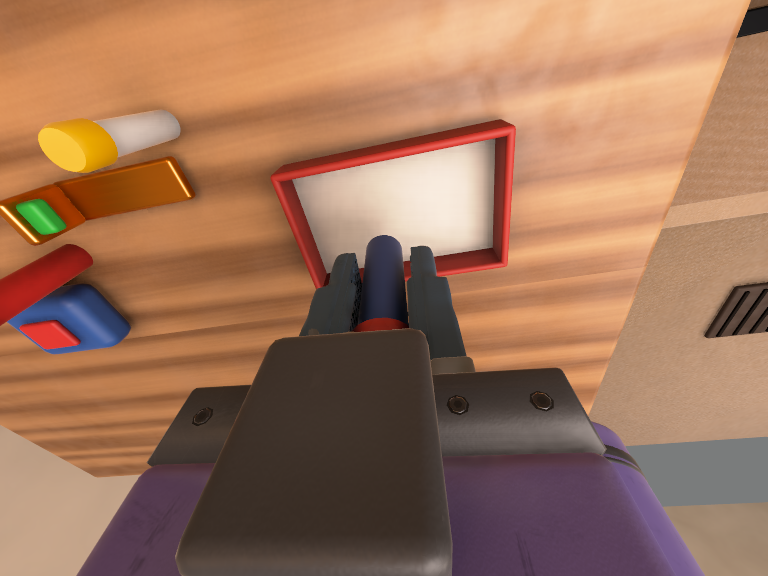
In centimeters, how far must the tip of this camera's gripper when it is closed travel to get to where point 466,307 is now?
12.9

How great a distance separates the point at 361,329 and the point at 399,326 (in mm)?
14

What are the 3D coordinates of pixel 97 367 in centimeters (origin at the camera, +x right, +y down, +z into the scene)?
(-31.4, 8.7, 32.3)

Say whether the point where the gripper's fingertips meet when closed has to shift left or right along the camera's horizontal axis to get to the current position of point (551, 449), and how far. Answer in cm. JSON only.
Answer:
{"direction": "right", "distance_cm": 3.1}

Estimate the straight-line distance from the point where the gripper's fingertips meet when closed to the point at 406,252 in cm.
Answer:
7.2

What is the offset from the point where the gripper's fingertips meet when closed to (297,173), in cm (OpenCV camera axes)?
(-5.1, -5.8, 1.3)

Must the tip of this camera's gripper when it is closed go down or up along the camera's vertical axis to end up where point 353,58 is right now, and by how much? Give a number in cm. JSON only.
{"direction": "up", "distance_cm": 11.5}

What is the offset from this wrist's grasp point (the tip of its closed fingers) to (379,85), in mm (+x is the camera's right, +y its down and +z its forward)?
(-4, -106, 8)

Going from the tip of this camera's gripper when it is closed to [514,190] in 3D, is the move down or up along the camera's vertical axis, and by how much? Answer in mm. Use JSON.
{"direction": "up", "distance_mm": 57}

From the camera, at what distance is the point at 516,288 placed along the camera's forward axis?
0.816ft

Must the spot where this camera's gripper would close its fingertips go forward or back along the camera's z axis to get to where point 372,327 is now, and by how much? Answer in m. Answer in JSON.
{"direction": "back", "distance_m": 0.051}

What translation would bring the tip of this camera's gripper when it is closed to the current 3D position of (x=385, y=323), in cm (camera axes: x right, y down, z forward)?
(-0.1, 2.2, -5.0)

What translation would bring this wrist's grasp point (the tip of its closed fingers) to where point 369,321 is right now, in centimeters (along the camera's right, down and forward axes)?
(-0.7, 2.1, -4.7)

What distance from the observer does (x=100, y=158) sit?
13.0 centimetres

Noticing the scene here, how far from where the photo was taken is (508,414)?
62 millimetres

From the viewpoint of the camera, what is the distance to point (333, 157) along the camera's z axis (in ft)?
0.584

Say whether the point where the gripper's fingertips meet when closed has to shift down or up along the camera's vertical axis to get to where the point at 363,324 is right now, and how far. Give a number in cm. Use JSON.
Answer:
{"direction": "down", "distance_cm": 2.2}

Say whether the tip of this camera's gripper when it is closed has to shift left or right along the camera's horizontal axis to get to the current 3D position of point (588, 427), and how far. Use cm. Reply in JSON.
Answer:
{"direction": "right", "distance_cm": 3.9}
